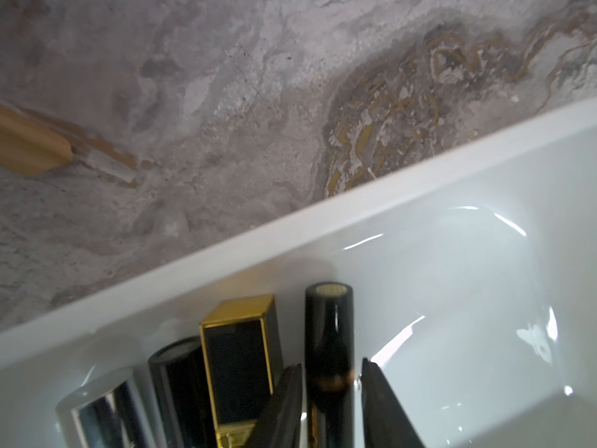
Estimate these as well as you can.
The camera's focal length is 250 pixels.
(1) If you cropped inward from the left edge of this photo, which would be cut off first, the black lipstick near (328, 324) or the gold-edged lipstick near (236, 351)?
Solution: The gold-edged lipstick
(2) Sweeping a ruler's edge top-to-bottom across the picture, which object does it meet first, the black lipstick near (328, 324) or the silver tube near (102, 406)?
Solution: The black lipstick
(3) If the image were flipped horizontally, which would be further left, the gold-edged lipstick near (236, 351) or the black lipstick near (328, 324)?
Solution: The black lipstick
(4) If this image is rotated 90 degrees counterclockwise, would the silver tube near (102, 406) end up above or below the gripper?
Solution: Below
(5) Would you disagree or agree that, from the camera's view, the silver tube near (102, 406) is not on the gripper's left?
Solution: Disagree
